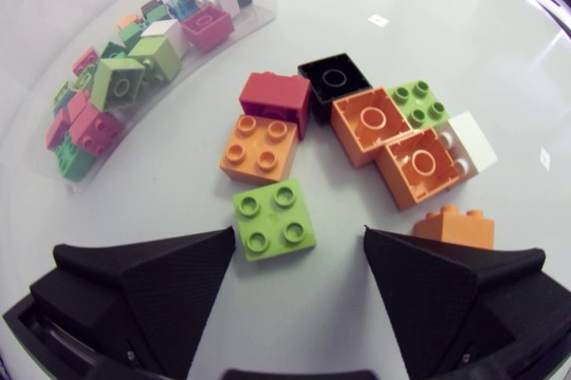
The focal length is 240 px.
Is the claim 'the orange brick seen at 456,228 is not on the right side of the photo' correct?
no

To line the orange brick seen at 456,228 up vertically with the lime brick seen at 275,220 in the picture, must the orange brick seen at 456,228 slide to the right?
no

